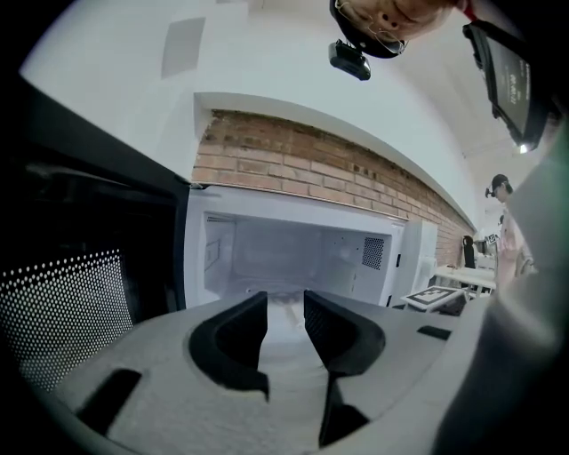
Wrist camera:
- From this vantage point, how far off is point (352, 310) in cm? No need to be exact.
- 6 centimeters
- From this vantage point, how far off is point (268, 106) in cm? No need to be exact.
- 40 centimeters
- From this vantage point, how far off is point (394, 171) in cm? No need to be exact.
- 68 centimeters
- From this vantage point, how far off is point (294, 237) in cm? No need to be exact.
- 44 centimeters
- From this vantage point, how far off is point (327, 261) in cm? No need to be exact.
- 39 centimeters
